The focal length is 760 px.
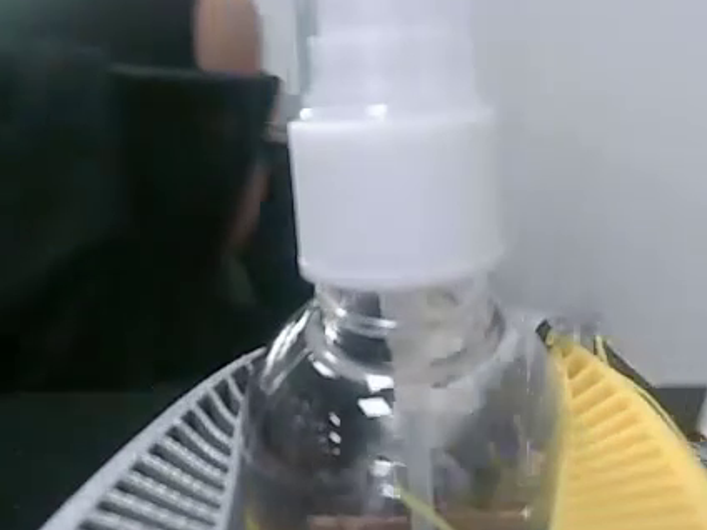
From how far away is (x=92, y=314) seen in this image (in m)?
0.555

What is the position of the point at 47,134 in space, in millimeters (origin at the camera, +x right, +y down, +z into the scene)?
(-196, -84, 498)

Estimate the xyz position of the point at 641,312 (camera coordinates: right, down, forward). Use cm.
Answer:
(46.1, 7.7, 119.9)

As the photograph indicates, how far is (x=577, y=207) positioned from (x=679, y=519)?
1.253m

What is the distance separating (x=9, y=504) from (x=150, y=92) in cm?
29.0

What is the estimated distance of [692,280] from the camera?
109.6cm

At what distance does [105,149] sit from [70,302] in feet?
0.354

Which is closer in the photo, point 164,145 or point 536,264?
point 164,145

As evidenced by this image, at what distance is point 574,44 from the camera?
1.236 meters

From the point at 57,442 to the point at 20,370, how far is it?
14.6 centimetres

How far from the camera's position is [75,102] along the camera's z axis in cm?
50.1

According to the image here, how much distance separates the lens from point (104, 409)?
1.457ft

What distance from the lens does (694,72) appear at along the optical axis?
1.041 m

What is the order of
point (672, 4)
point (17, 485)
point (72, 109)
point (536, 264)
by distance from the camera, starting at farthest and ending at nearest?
point (536, 264), point (672, 4), point (72, 109), point (17, 485)

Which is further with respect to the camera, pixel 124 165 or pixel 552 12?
pixel 552 12

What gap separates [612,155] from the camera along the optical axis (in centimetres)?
119.6

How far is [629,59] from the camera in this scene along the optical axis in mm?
1143
